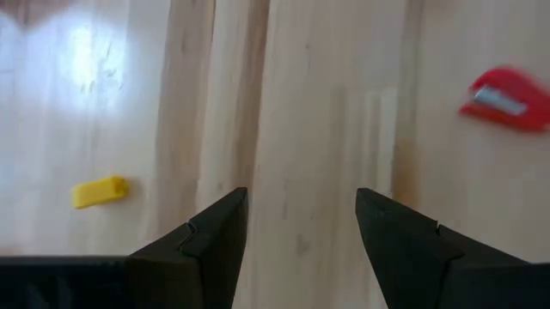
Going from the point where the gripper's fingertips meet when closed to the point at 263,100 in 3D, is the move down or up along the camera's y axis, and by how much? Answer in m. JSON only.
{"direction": "up", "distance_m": 0.058}

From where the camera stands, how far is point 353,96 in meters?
0.17

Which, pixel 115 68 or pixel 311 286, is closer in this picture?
pixel 311 286

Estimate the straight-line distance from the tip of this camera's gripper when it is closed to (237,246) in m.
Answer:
0.03

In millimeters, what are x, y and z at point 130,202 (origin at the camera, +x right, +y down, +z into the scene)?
(-120, 37, 226)

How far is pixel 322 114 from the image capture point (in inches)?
7.08

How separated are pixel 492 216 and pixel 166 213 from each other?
0.21 metres

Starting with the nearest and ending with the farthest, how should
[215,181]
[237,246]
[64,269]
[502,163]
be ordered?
[64,269]
[237,246]
[502,163]
[215,181]

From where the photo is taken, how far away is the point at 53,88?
264 mm

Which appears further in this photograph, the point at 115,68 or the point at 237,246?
the point at 115,68

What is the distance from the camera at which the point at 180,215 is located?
0.690 ft

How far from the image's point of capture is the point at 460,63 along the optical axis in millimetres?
156

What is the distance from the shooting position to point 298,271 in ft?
0.59

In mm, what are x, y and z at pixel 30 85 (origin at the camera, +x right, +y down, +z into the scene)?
(-246, -71, 275)

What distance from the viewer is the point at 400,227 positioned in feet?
0.24

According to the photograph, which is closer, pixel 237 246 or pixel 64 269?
pixel 64 269

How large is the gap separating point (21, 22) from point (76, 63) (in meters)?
0.10

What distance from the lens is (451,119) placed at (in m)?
0.16

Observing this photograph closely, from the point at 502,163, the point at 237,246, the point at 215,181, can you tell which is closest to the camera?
the point at 237,246

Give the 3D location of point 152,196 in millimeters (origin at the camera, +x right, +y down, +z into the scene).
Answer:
(-98, 32, 220)

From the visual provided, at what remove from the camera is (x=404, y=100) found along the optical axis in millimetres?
165

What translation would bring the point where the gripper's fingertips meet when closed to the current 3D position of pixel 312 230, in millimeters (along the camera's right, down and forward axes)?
(13, 28, 68)

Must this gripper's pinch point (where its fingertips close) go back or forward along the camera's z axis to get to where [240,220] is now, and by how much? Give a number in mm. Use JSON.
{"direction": "back", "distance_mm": 18}

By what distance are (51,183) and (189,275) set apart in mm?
280

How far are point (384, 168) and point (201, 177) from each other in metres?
0.13

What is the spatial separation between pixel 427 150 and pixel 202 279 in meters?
0.14

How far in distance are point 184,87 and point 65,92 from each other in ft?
0.44
